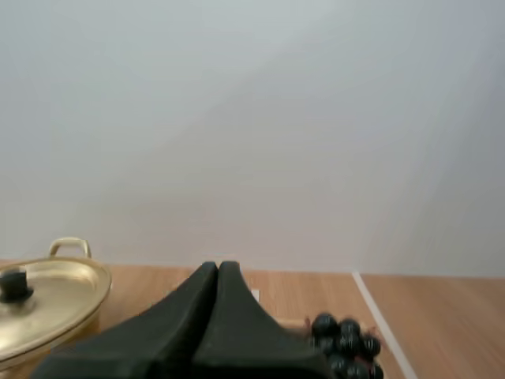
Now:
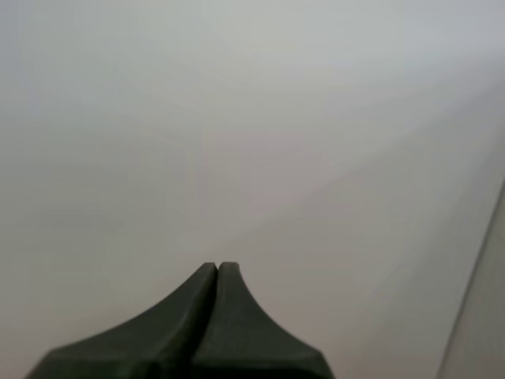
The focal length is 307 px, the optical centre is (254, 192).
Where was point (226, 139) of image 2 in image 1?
out of view
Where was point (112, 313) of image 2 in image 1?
[166, 148]
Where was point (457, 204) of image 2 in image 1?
out of view
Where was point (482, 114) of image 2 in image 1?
out of view
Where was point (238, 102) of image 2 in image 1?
out of view
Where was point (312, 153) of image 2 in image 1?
out of view
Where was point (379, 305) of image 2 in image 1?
[453, 136]
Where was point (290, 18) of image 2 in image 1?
out of view
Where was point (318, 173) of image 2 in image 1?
out of view
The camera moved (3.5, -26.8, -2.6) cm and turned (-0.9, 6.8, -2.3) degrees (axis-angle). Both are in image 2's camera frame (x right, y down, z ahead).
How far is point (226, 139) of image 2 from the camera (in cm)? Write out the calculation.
Same point in image 1: out of view, so can't triangulate
Depth: about 40.1 cm
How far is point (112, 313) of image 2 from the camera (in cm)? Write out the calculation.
Same point in image 1: (166, 148)
Lens distortion: small
Corrected for the turn = (166, 148) rotated by (0.9, -6.8, 2.3) degrees = (127, 137)
Disparity in y = 137 - 313 = -176 px
Pixels from centre = 137 - 192 = -55 px
Depth = (focal length * move down - pixels from centre * move ahead) / disparity = (307 * (-26.8) - (-55) * (-2.6)) / (-176) = (-8227.6 - 143) / (-176) = -8370.6 / (-176) = 47.6 cm
